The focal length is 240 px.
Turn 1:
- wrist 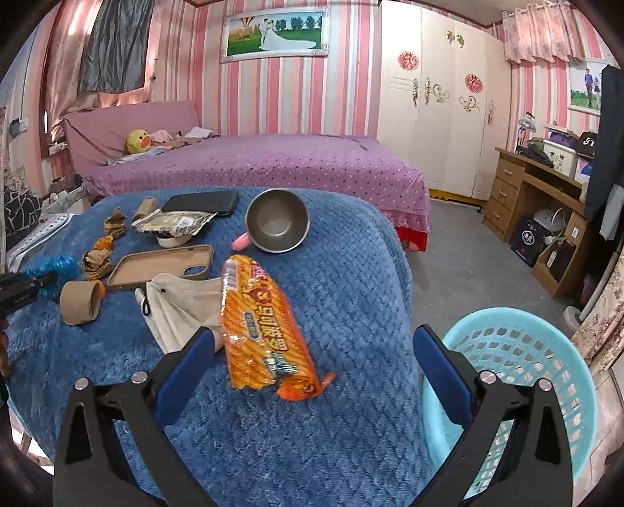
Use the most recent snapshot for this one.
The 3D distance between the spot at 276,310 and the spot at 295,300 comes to 2.9 centimetres.
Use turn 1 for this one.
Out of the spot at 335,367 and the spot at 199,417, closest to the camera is the spot at 199,417.
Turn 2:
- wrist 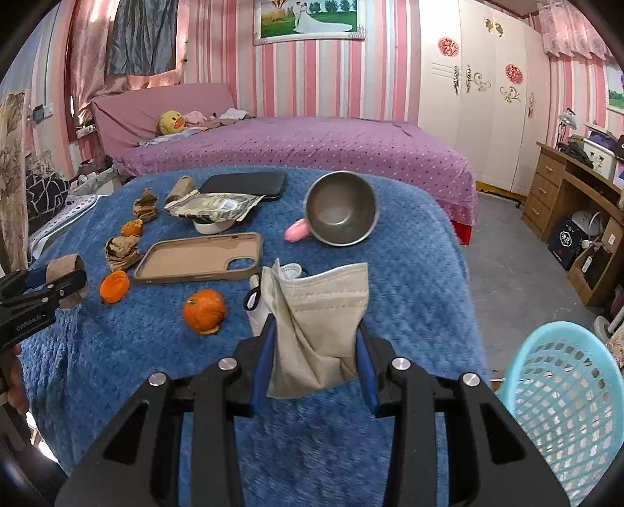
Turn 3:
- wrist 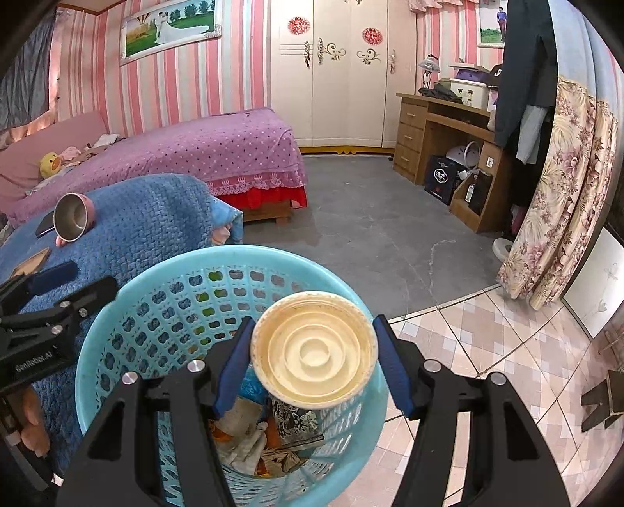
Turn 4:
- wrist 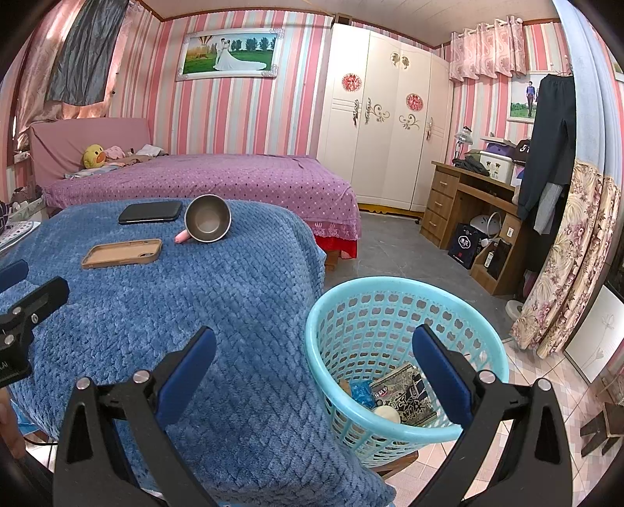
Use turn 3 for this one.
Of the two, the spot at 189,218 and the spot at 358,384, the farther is the spot at 189,218.
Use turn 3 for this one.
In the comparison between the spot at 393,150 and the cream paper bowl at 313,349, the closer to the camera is the cream paper bowl at 313,349.
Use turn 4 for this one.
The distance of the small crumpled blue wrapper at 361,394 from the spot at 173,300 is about 32.6 centimetres.
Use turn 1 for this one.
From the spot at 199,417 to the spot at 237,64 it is 334.7 centimetres.
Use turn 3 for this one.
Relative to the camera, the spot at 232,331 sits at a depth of 29.2 centimetres.
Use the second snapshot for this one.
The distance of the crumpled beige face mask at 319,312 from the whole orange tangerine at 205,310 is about 10.4 centimetres.
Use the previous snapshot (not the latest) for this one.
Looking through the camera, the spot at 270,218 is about 128.8 centimetres away.
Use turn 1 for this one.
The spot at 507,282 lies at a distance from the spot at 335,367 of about 147.4 centimetres.
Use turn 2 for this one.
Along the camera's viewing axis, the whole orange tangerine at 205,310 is 16.9 centimetres out.
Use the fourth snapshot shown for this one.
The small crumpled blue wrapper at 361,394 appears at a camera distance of 35.5 centimetres.
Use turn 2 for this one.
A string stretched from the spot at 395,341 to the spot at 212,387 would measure 14.1 centimetres.
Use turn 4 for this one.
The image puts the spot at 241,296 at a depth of 26.9 centimetres.
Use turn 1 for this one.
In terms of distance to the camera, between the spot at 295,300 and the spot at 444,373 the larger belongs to the spot at 295,300.
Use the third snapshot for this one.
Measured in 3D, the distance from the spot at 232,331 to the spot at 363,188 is 157.9 centimetres.
